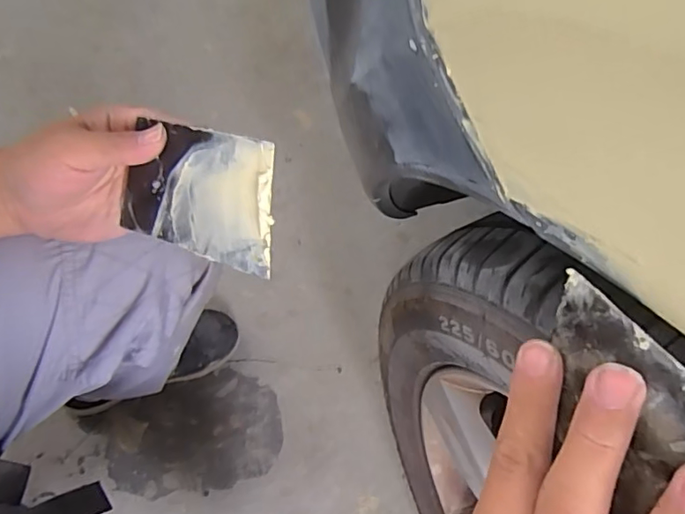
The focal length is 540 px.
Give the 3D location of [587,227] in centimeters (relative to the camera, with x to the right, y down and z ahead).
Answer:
(8.9, -1.1, 20.2)

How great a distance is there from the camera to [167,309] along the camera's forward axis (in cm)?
40.9

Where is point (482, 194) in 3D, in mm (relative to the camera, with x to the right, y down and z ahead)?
(67, -30, 262)

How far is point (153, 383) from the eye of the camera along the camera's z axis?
0.687 meters

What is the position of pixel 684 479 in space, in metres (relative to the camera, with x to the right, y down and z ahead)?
(0.100, 0.065, 0.163)

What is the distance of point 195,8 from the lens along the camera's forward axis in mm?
1006

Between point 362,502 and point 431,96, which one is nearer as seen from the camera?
point 431,96

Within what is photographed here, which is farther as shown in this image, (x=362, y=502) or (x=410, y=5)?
(x=362, y=502)

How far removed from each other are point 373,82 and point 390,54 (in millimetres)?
44

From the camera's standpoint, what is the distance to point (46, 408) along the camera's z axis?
44.2 centimetres

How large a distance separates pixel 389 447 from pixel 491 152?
0.648 meters

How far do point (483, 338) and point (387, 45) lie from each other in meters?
0.209

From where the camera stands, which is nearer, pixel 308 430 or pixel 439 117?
pixel 439 117

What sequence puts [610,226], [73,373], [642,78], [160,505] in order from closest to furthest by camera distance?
[642,78]
[610,226]
[73,373]
[160,505]

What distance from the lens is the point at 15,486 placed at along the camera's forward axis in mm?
477

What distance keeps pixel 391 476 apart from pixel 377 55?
64.1 centimetres

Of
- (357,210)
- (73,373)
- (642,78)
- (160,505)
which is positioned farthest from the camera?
(357,210)

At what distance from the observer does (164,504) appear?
75.6cm

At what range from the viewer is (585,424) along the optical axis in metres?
0.183

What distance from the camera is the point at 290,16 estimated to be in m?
1.006

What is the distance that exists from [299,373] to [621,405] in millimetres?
689

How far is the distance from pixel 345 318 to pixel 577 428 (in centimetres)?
69.9

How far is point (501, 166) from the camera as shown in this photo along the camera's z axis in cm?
23.9
